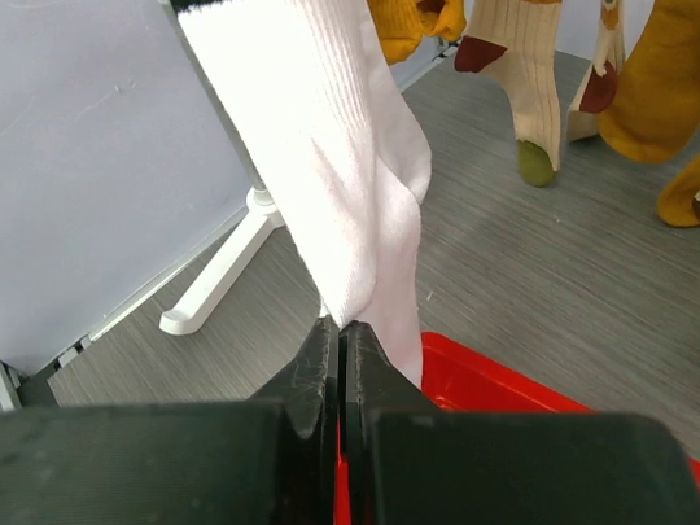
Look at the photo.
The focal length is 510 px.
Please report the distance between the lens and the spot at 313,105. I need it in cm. 15.5
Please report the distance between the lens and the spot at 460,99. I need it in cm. 62.7
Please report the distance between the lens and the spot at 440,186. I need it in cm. 55.1
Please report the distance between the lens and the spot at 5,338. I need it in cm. 56.7
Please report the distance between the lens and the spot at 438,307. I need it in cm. 46.1
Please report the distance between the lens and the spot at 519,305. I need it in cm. 44.2
